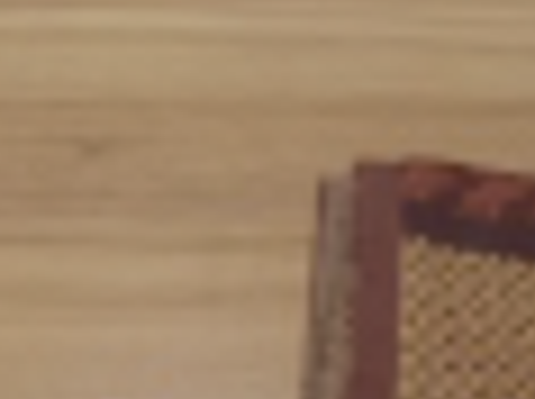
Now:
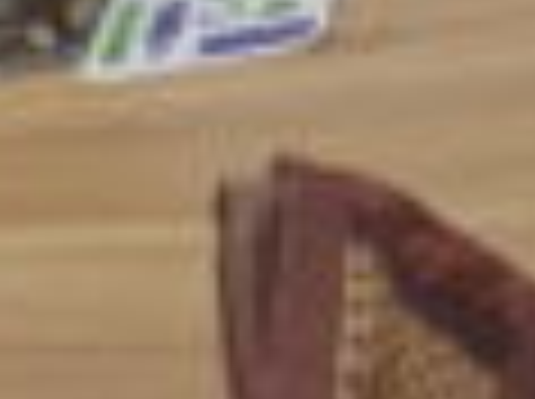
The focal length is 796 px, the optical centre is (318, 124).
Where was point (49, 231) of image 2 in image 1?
out of view
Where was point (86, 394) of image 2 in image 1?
out of view
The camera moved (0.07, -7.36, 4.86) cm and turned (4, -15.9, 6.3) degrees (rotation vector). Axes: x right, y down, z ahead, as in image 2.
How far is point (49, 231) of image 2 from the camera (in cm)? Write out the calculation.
Same point in image 1: out of view, so can't triangulate
Estimated depth ≈ 45.4 cm
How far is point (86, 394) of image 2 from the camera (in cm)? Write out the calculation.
Same point in image 1: out of view, so can't triangulate
Estimated depth ≈ 35.5 cm
